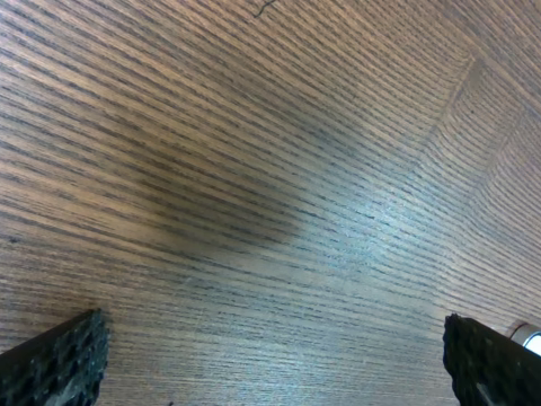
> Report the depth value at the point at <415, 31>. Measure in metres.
Approximately 0.111 metres.
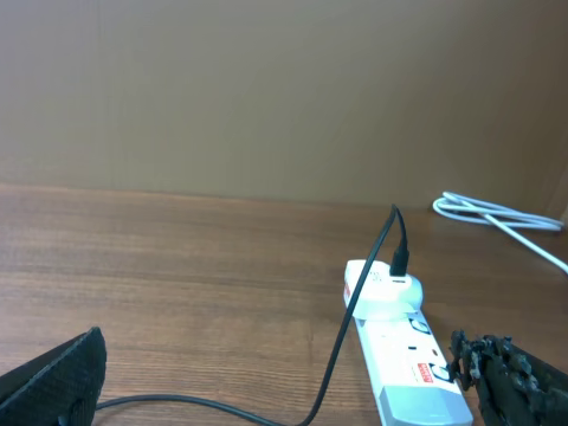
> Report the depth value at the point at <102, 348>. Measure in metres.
Approximately 0.095 metres.
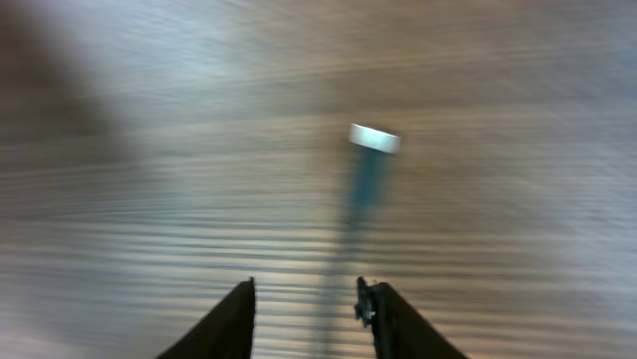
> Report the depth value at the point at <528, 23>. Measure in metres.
Approximately 0.095 metres.
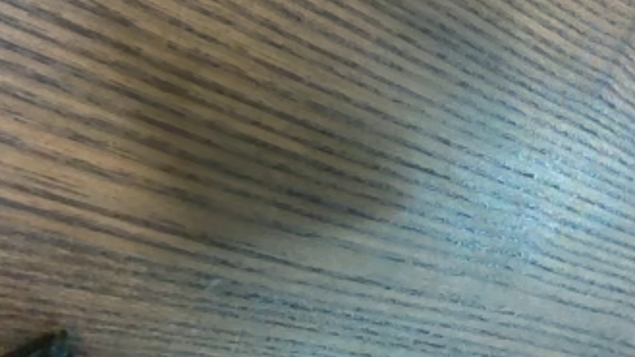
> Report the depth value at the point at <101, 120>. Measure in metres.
Approximately 0.094 metres.
